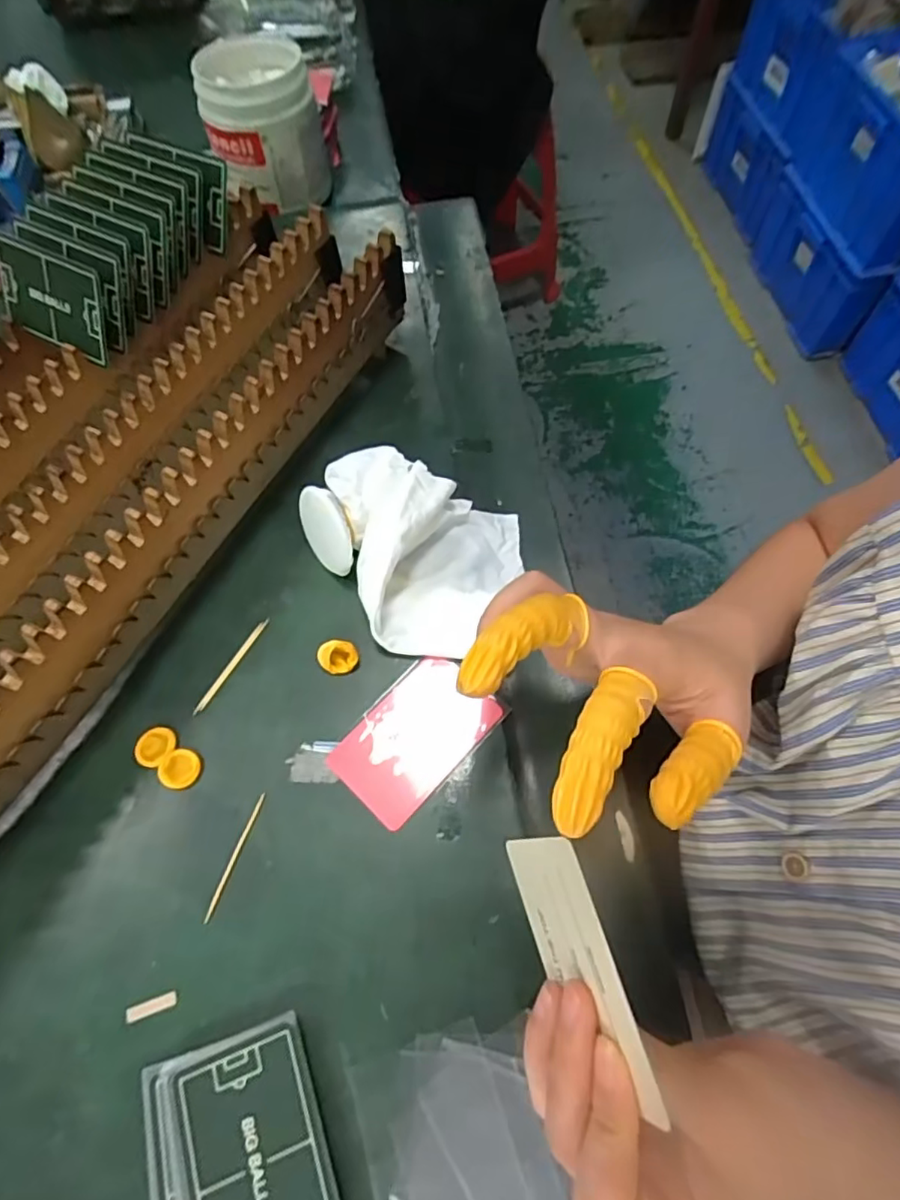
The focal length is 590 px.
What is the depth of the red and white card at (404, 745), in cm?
32.0
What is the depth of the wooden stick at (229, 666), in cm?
34.1
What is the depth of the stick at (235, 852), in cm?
29.8
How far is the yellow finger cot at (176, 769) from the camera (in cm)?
31.4
